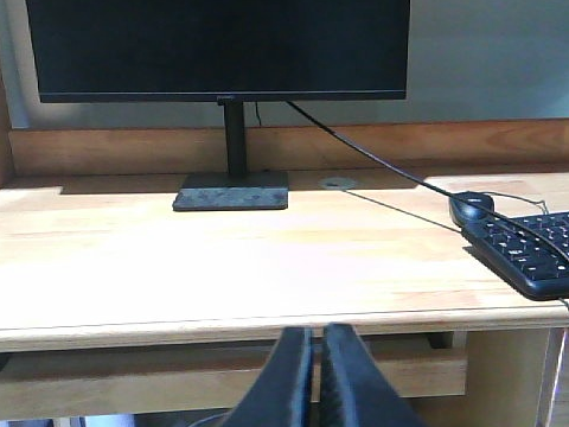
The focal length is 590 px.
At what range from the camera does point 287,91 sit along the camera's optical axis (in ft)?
2.960

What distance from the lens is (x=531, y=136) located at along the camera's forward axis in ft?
3.637

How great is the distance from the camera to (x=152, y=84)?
905 millimetres

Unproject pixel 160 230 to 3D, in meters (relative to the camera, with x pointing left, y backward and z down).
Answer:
(0.165, -0.801, 0.023)

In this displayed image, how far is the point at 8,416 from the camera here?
0.628m

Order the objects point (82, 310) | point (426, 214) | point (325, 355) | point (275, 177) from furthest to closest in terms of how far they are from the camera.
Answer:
point (275, 177), point (426, 214), point (82, 310), point (325, 355)

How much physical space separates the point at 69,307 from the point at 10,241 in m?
0.213

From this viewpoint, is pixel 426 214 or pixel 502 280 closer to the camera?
pixel 502 280

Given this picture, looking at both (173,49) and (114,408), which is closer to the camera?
(114,408)

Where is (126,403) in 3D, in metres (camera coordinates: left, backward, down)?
(0.166, -0.633, 0.202)

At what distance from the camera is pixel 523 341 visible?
0.645 meters

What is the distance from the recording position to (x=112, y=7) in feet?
2.812

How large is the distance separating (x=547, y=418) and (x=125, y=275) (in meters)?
0.510

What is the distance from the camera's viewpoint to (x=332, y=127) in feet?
3.511

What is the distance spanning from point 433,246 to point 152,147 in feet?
1.820

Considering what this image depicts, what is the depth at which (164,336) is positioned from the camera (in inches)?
23.49

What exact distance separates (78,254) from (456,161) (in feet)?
2.319

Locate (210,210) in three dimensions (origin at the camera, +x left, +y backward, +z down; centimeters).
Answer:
(10.9, -88.4, -0.4)

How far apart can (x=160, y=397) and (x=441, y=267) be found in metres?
0.347

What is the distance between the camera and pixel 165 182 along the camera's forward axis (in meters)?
0.996

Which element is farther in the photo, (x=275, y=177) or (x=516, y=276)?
(x=275, y=177)

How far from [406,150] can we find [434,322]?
555 mm

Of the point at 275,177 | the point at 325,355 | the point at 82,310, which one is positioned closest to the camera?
the point at 325,355
